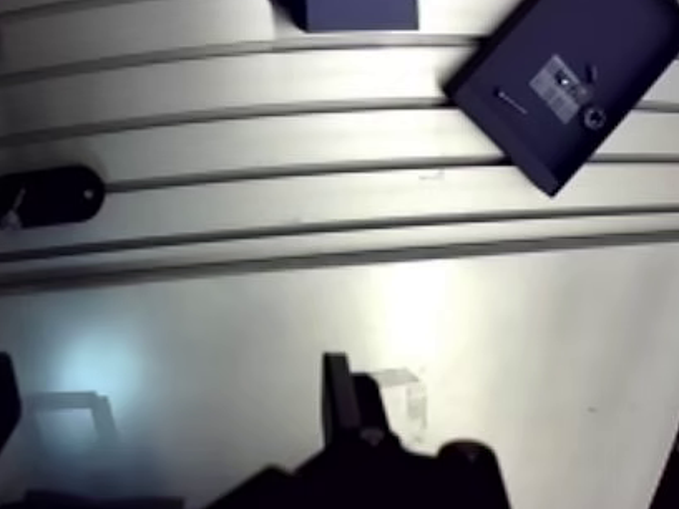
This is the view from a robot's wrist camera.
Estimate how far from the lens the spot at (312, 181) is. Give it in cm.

50.8

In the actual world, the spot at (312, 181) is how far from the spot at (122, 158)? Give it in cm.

15.3

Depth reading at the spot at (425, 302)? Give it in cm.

55.4

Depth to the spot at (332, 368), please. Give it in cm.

15.3

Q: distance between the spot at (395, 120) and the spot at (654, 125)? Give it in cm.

25.1

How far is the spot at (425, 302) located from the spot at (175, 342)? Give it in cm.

22.0

